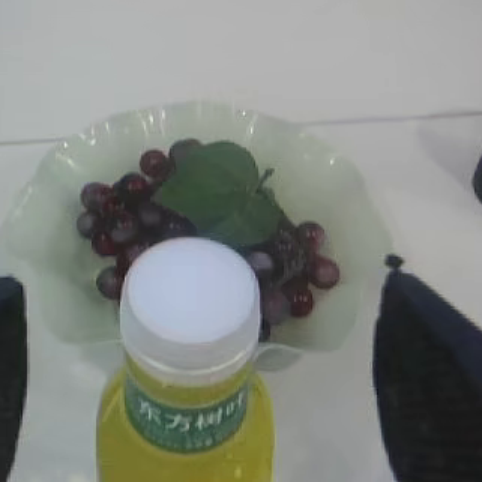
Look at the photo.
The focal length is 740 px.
The pale green wavy plate at column 44, row 212 stays put; if you carried the upright yellow-liquid plastic bottle at column 186, row 389 there, would you move it right or left across the image?
=> left
In the camera frame, which vertical direction should the end effector take to reach the upright yellow-liquid plastic bottle at column 186, row 389: down or up?
=> down
fingertips short of the pale green wavy plate at column 44, row 212 after moving the gripper 20 centimetres forward? Reply YES or NO.
=> YES
For the upright yellow-liquid plastic bottle at column 186, row 389 to reach the pale green wavy plate at column 44, row 212, which vertical direction in the image does it need to move?
=> up
